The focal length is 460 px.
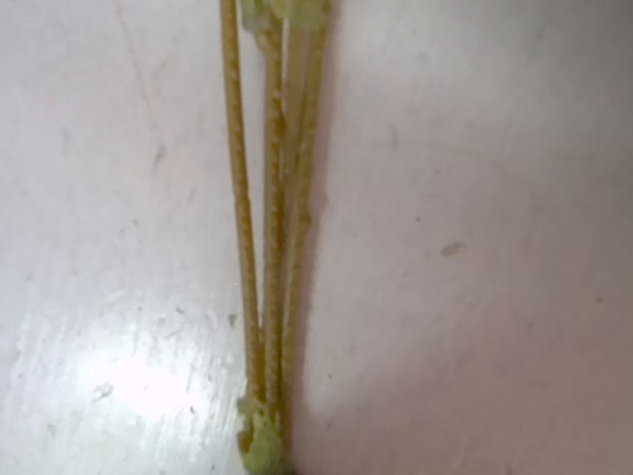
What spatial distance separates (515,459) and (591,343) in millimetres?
25

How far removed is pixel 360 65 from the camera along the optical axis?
0.267 feet

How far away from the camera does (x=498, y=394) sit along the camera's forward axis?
3.56 inches

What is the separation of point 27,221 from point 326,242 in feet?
0.199

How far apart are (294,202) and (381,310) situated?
0.084 feet

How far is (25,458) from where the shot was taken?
9.9 centimetres

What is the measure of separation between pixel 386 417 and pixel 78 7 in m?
0.094

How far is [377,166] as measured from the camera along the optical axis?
84 millimetres

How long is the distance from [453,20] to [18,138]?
0.273 ft

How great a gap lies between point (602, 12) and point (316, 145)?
49 millimetres

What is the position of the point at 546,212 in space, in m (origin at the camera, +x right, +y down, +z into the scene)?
(0.039, -0.004, 0.084)

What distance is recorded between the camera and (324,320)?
0.295 ft

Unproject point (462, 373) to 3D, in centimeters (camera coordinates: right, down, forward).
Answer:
(2.7, 2.4, 9.0)

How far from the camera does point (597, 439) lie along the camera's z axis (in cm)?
9.1

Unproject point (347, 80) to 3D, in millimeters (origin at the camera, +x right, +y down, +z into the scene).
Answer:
(5, -26, 82)

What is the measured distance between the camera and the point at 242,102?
83mm

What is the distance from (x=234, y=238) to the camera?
8.8 centimetres

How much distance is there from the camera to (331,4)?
0.080 m
